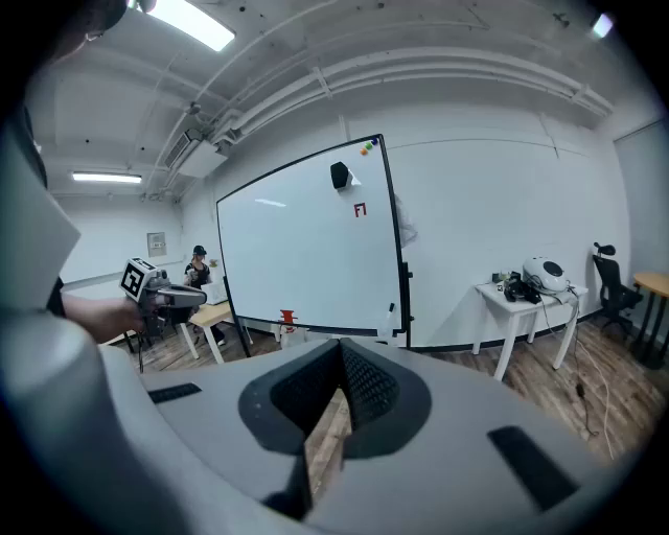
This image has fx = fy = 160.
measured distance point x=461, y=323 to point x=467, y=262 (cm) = 64.4
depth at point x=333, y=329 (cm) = 80.4
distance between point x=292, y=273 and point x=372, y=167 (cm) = 65.8
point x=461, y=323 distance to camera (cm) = 135.1
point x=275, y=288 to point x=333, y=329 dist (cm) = 41.9
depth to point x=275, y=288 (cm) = 90.3
